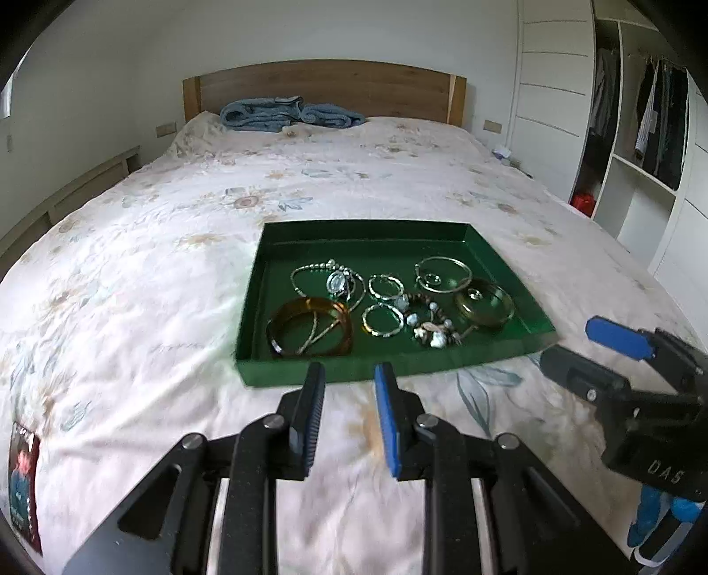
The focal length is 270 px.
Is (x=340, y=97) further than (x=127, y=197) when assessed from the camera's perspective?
Yes

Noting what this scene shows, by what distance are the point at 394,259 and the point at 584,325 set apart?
0.280 meters

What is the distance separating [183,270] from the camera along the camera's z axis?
307 millimetres

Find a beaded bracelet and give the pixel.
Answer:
[431, 323]

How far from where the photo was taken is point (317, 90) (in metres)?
1.291

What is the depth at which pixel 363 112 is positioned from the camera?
4.627 feet

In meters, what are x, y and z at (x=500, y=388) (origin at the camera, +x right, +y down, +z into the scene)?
(0.133, 0.080, 0.205)

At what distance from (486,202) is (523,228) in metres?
0.122

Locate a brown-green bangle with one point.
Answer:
[486, 304]

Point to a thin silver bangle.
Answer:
(444, 274)

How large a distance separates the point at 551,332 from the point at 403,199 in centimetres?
38.1

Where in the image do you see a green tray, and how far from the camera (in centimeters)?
[398, 232], 37.2 centimeters

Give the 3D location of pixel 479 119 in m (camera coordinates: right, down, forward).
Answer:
(0.966, -1.339, 1.552)

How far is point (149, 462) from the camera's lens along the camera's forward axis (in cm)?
13.4

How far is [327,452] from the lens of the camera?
0.539ft

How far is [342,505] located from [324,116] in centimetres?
149.2

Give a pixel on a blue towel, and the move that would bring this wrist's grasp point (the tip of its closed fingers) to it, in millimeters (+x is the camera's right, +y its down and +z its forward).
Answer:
(287, 113), offset (-320, -969, 995)

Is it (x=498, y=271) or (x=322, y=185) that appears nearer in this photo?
(x=498, y=271)

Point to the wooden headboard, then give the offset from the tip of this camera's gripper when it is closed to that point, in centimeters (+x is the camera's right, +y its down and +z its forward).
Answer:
(328,81), offset (-13.8, -134.8, 113.3)

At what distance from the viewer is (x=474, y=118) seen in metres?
1.547

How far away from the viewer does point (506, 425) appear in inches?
7.02

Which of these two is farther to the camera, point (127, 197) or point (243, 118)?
point (243, 118)

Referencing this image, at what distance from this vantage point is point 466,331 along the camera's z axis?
0.819ft
